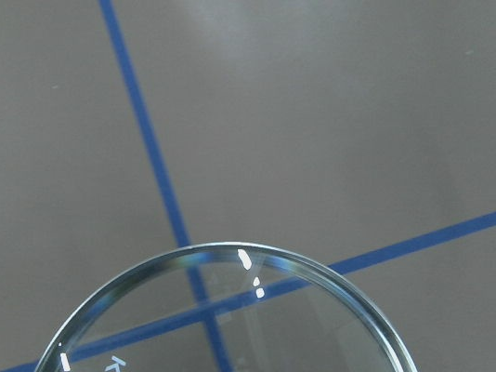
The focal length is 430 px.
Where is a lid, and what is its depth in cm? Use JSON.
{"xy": [218, 344], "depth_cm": 30.6}
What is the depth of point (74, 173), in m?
0.339
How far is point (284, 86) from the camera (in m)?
0.349
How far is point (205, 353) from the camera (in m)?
0.305
